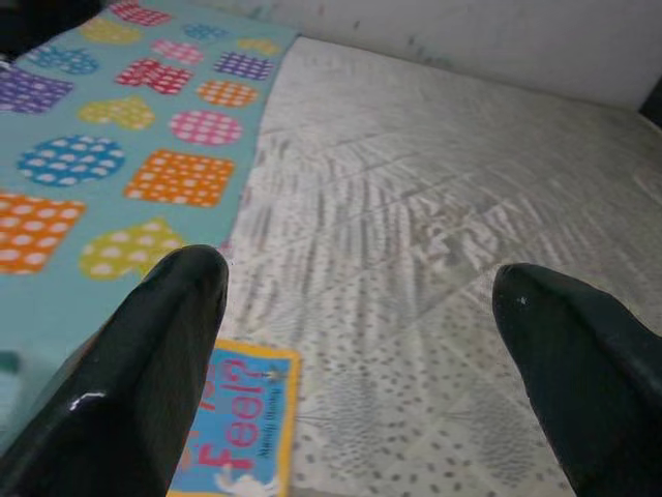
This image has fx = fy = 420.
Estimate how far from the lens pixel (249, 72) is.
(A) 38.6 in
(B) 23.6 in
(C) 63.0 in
(A) 38.6 in
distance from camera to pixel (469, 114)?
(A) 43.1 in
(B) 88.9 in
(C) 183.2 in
(A) 43.1 in
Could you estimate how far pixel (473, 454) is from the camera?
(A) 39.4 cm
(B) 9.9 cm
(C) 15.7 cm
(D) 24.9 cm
(A) 39.4 cm
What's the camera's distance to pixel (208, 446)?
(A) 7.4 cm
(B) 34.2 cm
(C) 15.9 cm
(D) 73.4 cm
(B) 34.2 cm
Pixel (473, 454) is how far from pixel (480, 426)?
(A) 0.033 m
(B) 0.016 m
(A) 0.033 m
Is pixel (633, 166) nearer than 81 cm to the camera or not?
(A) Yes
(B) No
(B) No
